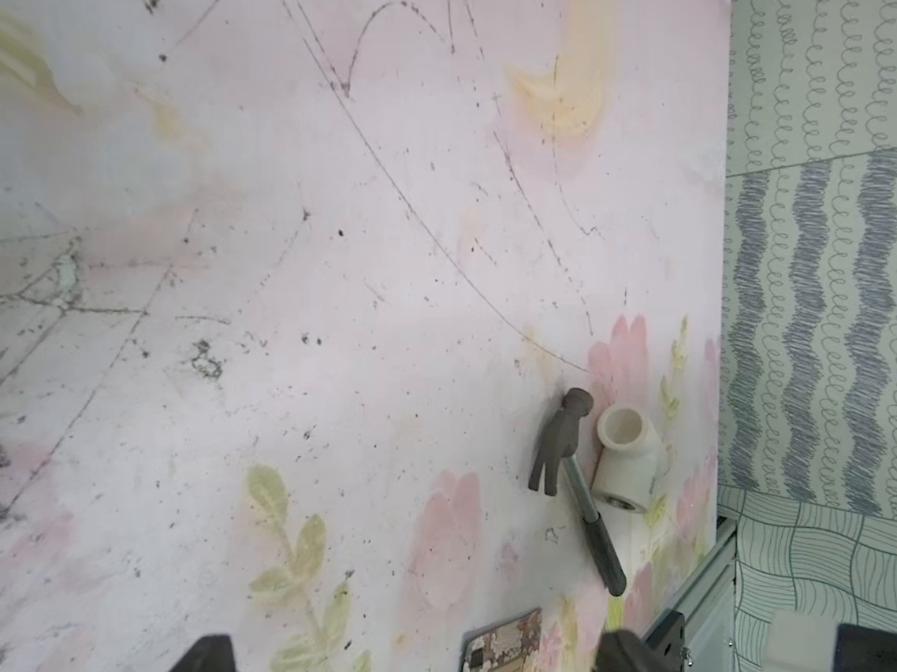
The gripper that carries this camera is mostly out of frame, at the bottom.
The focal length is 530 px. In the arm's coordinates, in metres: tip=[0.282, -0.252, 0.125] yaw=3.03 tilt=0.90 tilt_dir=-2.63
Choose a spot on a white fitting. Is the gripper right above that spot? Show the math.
White fitting: pixel (627, 436)
Spot straight below the gripper: (176, 534)
Gap right in the picture ≈ 0.291 m
Gap up in the picture ≈ 0.004 m
Picture right, in the arm's axes = (cos(yaw), sin(yaw)) = (cos(3.03), sin(3.03)) = (-0.994, 0.111)
Picture up, in the arm's axes = (-sin(yaw), cos(yaw)) = (-0.111, -0.994)
Move = gap right × picture right + gap up × picture up = 0.291 × (-0.994, 0.111) + 0.004 × (-0.111, -0.994) = (-0.290, 0.028) m
New position = tip + move = (0.282, -0.252) + (-0.290, 0.028) = (-0.008, -0.224) m
Length of the move = √((-0.290)² + 0.028²) = 0.291 m
Lined up (within 0.02 m)? 0.291 ≥ 0.02, so no
